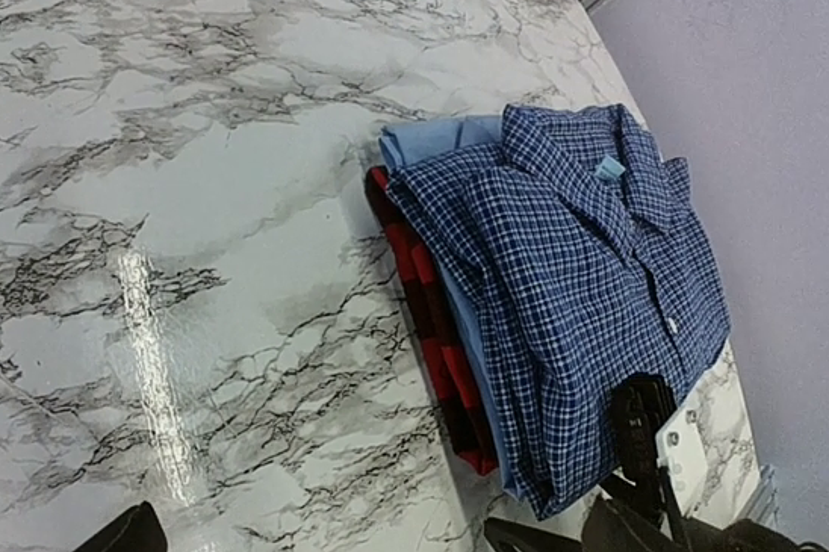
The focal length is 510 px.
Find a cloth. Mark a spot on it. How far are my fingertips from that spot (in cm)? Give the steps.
Where the fingertips would meet: at (374, 540), depth: about 9.3 cm
Cloth: at (448, 371), depth: about 29.5 cm
Forward = object depth - fingertip depth = 29.5 - 9.3 = 20.2 cm
Right of the fingertips: about 4.6 cm
Down from the fingertips: about 0.4 cm
Distance = sqrt(forward^2 + right^2 + down^2) = sqrt(20.2^2 + 4.6^2 + 0.4^2) = 20.7 cm
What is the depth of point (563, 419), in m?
0.224
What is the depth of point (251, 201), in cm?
29.5
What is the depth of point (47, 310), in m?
0.224
